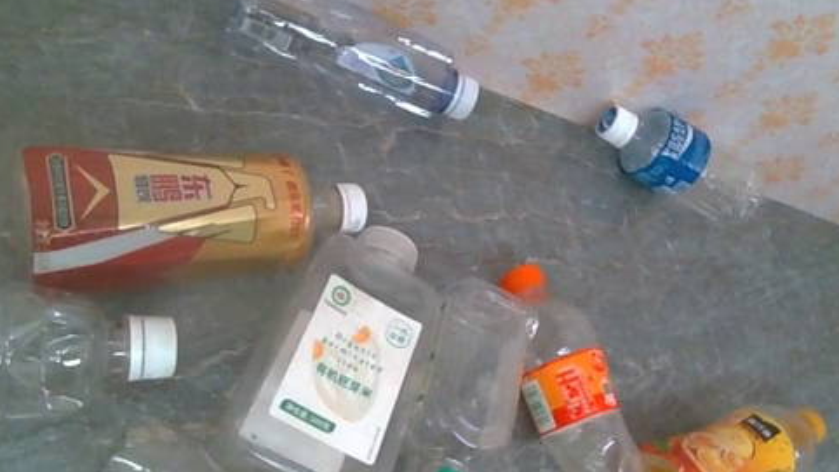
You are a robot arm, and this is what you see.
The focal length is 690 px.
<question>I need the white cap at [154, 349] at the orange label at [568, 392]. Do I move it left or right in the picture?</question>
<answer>right</answer>
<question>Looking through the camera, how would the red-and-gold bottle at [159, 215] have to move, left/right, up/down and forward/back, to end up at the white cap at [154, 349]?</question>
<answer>0.0 inches left, then 2.5 inches down, then 0.2 inches back</answer>
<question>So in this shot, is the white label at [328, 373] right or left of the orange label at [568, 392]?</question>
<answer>left</answer>
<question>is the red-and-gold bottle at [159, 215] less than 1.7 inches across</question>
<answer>no</answer>
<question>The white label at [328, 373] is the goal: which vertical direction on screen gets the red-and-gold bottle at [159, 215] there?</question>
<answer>down</answer>
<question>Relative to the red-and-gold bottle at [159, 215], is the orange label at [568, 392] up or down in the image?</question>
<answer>down</answer>
